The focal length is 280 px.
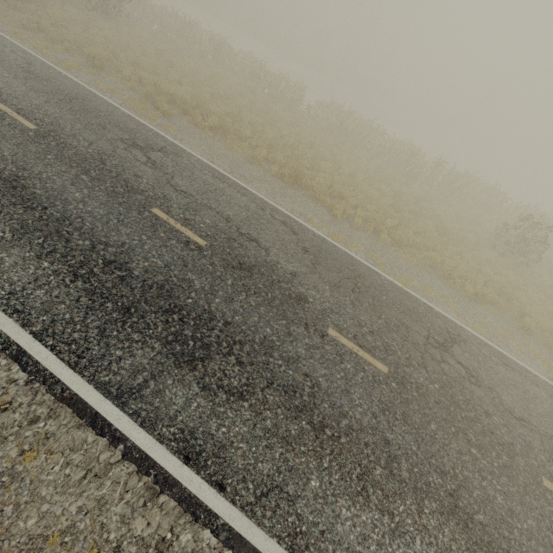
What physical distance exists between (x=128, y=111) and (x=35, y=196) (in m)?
6.43

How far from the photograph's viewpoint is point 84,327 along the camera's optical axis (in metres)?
4.41

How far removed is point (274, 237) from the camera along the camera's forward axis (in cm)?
789

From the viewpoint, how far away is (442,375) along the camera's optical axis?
6.43 meters

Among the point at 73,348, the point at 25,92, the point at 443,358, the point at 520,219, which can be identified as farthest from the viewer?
the point at 520,219

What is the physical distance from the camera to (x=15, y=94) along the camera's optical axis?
26.7ft

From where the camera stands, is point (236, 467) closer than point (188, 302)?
Yes

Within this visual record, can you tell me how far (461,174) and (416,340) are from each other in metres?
18.3

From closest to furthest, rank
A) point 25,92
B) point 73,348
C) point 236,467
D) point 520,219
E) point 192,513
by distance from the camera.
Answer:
1. point 192,513
2. point 236,467
3. point 73,348
4. point 25,92
5. point 520,219

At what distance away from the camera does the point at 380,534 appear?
3.90 meters

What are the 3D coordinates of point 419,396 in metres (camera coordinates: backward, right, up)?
(-5.75, 2.97, -2.49)

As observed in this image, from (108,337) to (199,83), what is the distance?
16.9 m

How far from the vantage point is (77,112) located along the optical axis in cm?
872

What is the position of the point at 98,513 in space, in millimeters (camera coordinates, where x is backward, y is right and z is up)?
(-3232, -2086, -2773)

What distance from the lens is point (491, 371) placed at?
23.7 feet

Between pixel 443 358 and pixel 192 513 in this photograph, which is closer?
pixel 192 513

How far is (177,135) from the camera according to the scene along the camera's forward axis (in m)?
10.7

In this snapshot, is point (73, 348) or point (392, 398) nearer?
point (73, 348)

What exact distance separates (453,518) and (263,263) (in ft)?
18.8

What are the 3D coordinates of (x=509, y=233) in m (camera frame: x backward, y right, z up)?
(-14.26, 12.01, 2.21)

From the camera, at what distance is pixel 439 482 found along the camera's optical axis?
466 cm

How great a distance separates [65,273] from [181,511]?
418 centimetres
